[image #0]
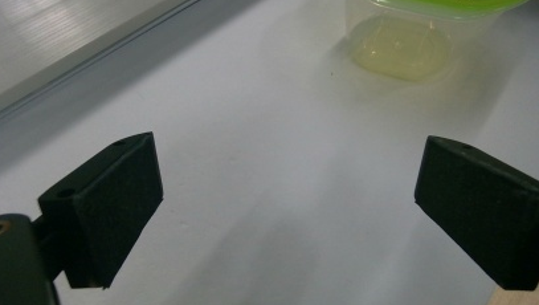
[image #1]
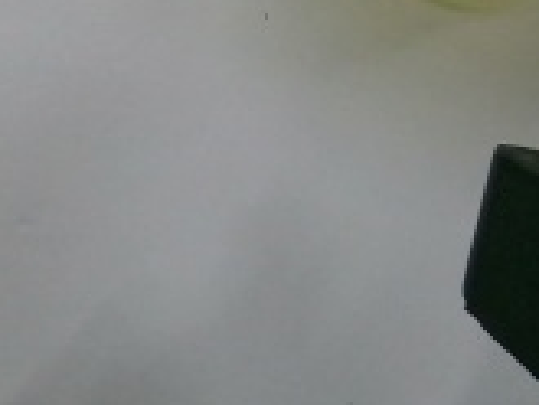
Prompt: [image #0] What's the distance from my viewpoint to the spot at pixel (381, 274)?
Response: about 12.6 cm

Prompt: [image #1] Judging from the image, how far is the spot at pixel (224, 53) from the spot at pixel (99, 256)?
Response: about 6.9 cm

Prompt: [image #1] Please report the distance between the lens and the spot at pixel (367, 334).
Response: about 15.6 cm

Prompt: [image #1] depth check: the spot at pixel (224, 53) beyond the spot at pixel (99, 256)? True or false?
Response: true

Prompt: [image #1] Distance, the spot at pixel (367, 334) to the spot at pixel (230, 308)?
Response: about 2.9 cm

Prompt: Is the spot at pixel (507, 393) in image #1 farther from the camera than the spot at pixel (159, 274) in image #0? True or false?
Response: true

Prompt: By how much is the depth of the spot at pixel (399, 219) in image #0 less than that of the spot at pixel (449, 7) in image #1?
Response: 7.3 cm

